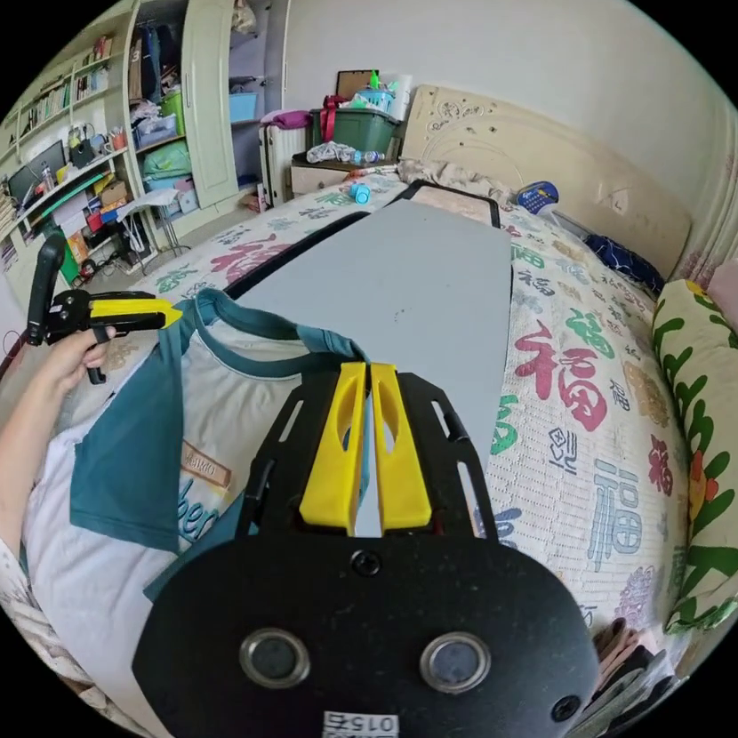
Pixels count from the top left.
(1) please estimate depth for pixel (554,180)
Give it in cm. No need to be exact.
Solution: Estimated at 117 cm.
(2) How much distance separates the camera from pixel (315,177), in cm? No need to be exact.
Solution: Roughly 148 cm.
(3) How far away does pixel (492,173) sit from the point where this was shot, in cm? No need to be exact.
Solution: Depth: 136 cm.
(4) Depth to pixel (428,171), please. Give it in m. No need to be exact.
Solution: That's 1.25 m.
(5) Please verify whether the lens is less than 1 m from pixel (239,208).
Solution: No.
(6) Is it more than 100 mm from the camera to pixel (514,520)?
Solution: Yes.
